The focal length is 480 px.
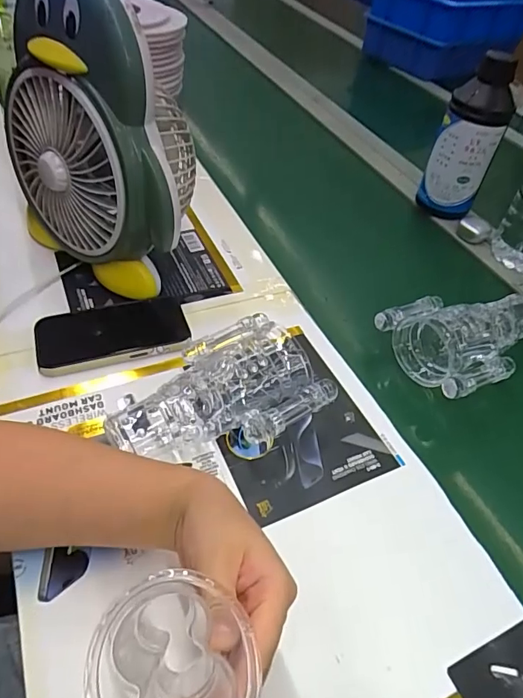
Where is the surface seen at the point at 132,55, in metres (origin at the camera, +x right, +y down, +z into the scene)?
(-0.119, -0.271, 0.441)

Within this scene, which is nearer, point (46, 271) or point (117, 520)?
point (117, 520)

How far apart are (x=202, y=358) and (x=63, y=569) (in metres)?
0.200

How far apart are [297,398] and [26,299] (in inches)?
13.36

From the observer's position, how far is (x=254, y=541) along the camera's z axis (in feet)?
0.887

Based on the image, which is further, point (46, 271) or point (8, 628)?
point (46, 271)

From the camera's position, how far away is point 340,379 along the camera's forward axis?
0.488 meters

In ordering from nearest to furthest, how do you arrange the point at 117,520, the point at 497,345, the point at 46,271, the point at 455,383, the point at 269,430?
the point at 117,520 → the point at 269,430 → the point at 455,383 → the point at 497,345 → the point at 46,271

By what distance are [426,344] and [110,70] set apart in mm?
453

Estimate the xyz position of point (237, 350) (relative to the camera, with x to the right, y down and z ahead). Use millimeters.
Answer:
(-22, 2, 441)

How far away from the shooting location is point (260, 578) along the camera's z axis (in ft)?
0.828

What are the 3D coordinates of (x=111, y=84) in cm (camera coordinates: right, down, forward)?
(-16.6, -29.2, 52.9)

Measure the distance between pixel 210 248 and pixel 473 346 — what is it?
0.346 metres

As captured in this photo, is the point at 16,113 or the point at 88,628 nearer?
the point at 88,628

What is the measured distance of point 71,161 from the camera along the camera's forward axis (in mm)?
488

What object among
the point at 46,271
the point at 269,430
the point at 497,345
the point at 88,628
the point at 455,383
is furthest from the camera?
the point at 46,271

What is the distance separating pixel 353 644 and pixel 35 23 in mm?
609

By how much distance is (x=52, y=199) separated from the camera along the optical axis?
1.740 feet

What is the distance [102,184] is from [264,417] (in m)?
0.282

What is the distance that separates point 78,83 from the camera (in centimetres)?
43.8

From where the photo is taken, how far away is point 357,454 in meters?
0.434

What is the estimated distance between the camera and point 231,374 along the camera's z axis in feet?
1.344

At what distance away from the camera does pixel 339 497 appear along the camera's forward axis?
0.405 metres
